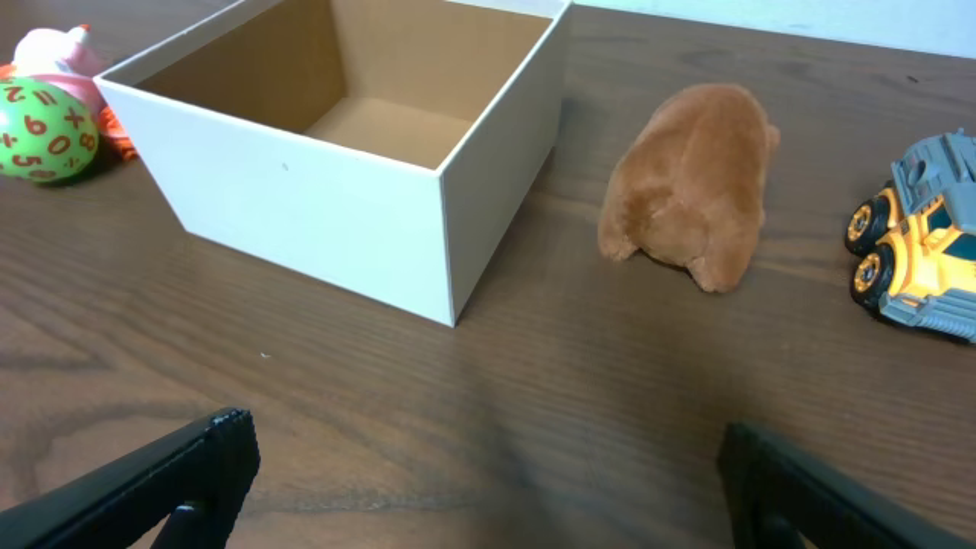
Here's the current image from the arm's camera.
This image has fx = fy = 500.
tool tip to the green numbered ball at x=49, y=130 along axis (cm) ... 24.5
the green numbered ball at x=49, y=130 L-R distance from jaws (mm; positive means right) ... -276
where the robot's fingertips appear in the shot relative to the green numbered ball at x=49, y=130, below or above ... below
